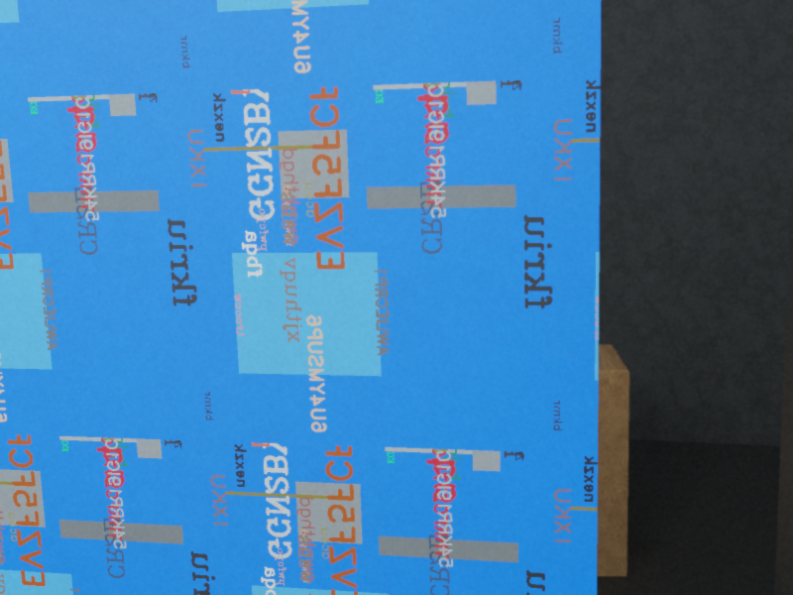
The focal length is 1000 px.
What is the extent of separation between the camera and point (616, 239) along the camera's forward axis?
10.493ft

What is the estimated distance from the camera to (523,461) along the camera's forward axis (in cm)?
16.4

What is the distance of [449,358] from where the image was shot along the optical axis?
0.163 m

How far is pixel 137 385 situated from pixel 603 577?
2.317 m

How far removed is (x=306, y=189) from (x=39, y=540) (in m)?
0.084

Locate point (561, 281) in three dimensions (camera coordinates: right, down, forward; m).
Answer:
(0.026, -0.003, 0.158)

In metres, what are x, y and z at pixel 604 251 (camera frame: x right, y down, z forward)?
(0.668, -0.148, 3.214)

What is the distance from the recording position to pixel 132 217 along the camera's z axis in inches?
6.67

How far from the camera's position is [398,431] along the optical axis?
0.549ft

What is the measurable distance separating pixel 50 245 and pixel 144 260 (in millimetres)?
17

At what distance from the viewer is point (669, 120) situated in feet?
10.154

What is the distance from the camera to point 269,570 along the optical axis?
0.177m

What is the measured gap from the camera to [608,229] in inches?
125.91

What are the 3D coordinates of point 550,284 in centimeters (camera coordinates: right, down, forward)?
(2.4, -0.2, 15.8)

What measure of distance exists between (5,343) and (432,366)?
0.253ft

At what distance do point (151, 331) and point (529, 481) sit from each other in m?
0.069

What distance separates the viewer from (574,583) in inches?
6.56
